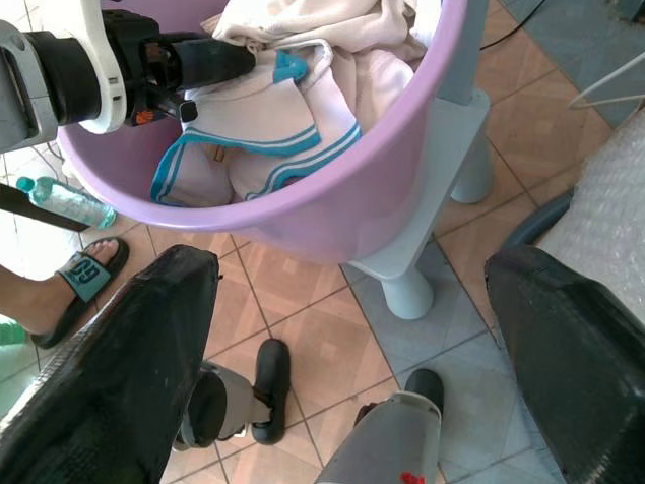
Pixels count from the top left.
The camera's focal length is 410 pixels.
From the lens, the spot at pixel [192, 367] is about 8.4cm away.
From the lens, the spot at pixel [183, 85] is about 25.6cm away.
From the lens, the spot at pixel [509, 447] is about 64.8cm away.
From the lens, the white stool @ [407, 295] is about 64.8cm away.
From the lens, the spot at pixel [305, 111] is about 30.0cm away.
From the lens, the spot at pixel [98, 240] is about 97.8cm away.
